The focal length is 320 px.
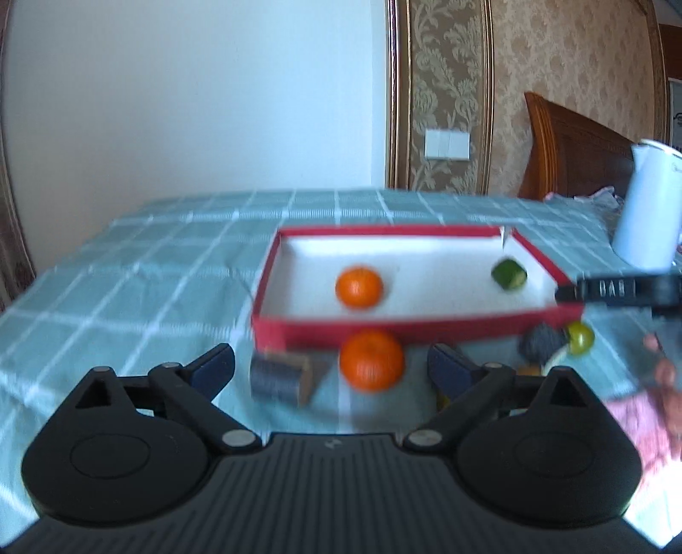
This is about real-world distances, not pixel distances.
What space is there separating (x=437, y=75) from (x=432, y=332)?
86.2 cm

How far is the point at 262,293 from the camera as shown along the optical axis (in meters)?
0.270

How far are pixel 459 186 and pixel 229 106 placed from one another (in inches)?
29.46

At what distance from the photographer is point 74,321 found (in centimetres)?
25.6

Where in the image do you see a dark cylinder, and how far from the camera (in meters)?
(281,375), 0.181 meters

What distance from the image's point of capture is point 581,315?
0.783 feet

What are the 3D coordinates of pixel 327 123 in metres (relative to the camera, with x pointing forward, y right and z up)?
(0.848, -0.013, 0.421)

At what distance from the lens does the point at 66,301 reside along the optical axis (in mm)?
288

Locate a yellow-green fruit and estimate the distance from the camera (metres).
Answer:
(579, 337), 0.203 metres

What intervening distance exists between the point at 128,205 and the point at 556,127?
153.2 cm

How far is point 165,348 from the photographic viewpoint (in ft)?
0.778

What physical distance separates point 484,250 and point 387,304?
0.193m

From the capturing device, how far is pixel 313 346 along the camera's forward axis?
0.764ft

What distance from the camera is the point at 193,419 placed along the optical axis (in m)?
0.065

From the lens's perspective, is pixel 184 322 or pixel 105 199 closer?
pixel 184 322

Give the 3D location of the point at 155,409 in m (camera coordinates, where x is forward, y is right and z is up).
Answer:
(0.083, -0.056, -0.045)

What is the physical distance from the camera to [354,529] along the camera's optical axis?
0.037 meters

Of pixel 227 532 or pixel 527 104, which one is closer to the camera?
pixel 227 532

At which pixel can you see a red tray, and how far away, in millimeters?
(420,330), 226 millimeters

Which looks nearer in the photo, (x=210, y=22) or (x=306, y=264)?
(x=306, y=264)
